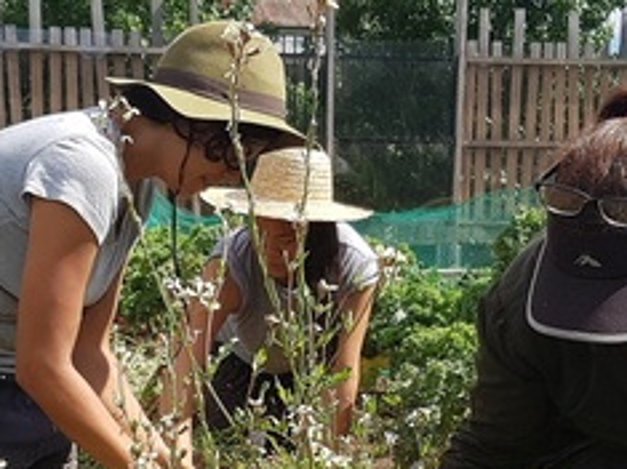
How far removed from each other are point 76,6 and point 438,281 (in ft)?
38.1

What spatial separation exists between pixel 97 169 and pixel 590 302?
117 centimetres

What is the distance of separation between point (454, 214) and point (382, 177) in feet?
8.94

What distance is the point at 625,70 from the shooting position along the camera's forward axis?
12981 mm

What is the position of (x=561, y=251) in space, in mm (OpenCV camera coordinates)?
(438, 31, 2363)

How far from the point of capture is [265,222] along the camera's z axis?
393 centimetres

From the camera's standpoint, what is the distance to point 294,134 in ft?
9.39

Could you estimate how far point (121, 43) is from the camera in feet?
40.2

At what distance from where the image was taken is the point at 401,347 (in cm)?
553

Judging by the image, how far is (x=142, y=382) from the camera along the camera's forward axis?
243 inches

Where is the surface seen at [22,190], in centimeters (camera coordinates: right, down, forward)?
(-66, -10, 304)

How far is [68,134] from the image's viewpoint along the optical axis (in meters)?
3.01

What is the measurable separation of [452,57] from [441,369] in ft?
27.9

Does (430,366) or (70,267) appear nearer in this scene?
(70,267)

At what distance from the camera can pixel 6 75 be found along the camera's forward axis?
40.1 ft

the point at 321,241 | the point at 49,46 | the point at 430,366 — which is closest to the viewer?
the point at 321,241

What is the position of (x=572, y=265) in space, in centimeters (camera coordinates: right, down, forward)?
(45, 5, 234)

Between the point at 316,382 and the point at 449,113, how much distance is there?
11.3 metres

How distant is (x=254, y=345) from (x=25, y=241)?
117 centimetres

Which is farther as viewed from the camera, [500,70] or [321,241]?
[500,70]

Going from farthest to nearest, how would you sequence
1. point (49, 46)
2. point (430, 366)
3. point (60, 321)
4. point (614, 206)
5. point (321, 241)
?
point (49, 46) > point (430, 366) > point (321, 241) > point (60, 321) > point (614, 206)

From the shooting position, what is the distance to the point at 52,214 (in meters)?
2.86

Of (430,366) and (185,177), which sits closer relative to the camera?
(185,177)
